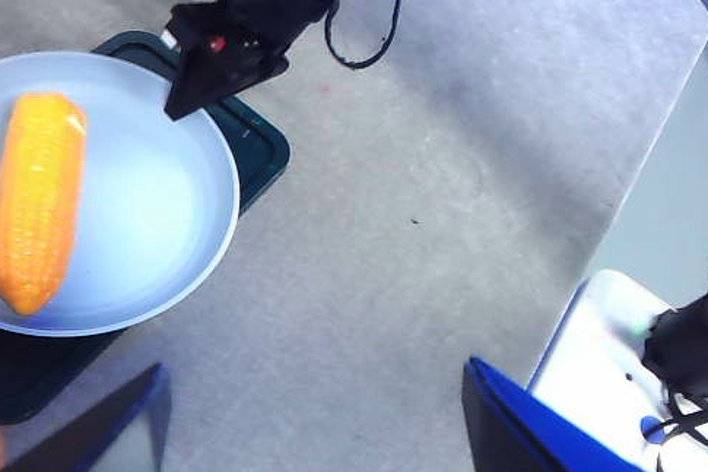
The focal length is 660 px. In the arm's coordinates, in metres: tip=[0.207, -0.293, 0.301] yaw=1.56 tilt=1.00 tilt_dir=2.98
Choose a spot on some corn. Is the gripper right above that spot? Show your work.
Corn: pixel (38, 199)
Where the gripper would land: below the image
Error right in the image: about -0.117 m
Error up in the image: about 0.187 m
Image right, in the arm's axes = (cos(yaw), sin(yaw)) = (cos(1.56), sin(1.56)) = (0.011, 1.000)
Image up, in the arm's axes = (-sin(yaw), cos(yaw)) = (-1.000, 0.011)
Move = error right * image right + error up * image up = -0.117 * (0.011, 1.000) + 0.187 * (-1.000, 0.011) = (-0.188, -0.115) m
New position = tip + move = (0.207, -0.293) + (-0.188, -0.115) = (0.019, -0.408) m
Distance to move = sqrt((-0.188)^2 + (-0.115)^2) = 0.220 m
Lined up (within 0.02 m)? 0.220 >= 0.02, so no
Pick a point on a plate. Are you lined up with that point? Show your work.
Plate: pixel (184, 236)
Where the gripper would land: below the image
Error right in the image: about -0.033 m
Error up in the image: about 0.201 m
Image right, in the arm's axes = (cos(yaw), sin(yaw)) = (cos(1.56), sin(1.56)) = (0.011, 1.000)
Image up, in the arm's axes = (-sin(yaw), cos(yaw)) = (-1.000, 0.011)
Move = error right * image right + error up * image up = -0.033 * (0.011, 1.000) + 0.201 * (-1.000, 0.011) = (-0.201, -0.031) m
New position = tip + move = (0.207, -0.293) + (-0.201, -0.031) = (0.006, -0.324) m
Distance to move = sqrt((-0.201)^2 + (-0.031)^2) = 0.203 m
Lined up (within 0.02 m)? 0.203 >= 0.02, so no
